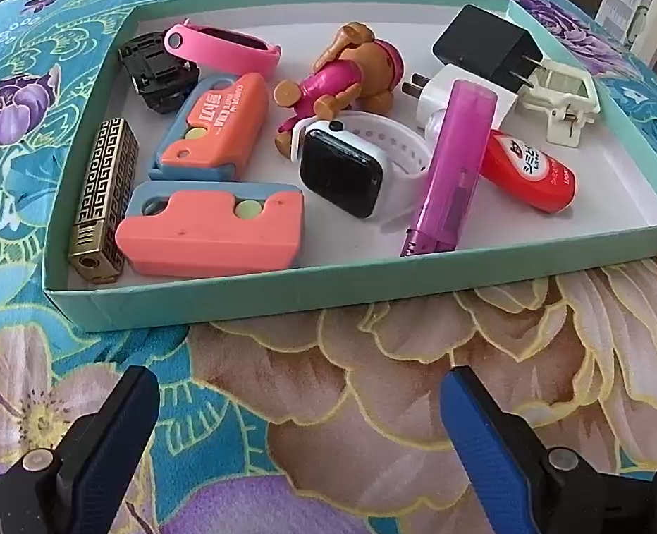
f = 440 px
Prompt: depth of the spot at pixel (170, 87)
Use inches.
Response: About 7.6 inches from the camera.

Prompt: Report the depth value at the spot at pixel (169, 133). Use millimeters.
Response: 179 millimeters from the camera.

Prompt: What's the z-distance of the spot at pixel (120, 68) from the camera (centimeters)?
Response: 21.7 centimeters, roughly.

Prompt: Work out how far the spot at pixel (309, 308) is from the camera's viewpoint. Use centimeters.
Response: 15.5 centimeters, roughly.

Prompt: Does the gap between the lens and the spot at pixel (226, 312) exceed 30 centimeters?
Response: no

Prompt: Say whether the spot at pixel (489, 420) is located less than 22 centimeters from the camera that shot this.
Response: yes

